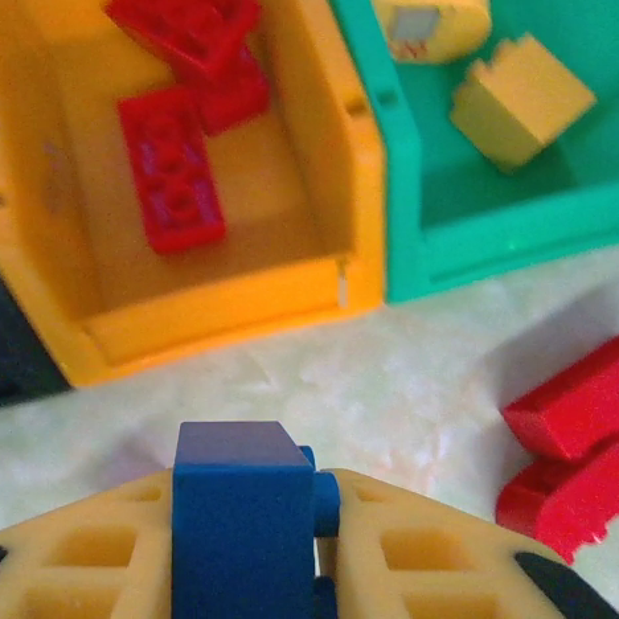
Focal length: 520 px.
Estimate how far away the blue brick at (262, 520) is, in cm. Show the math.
True size ≈ 2.3 cm
Edges: (172, 520), (337, 520)
Size in the image = 337 - 172 = 165 px
Distance from the camera = focal length × true size / size in the image = 520 × 2.3 / 165 = 7.2 cm
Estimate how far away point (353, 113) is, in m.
0.164
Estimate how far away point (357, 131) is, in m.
0.157
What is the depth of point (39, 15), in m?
0.228
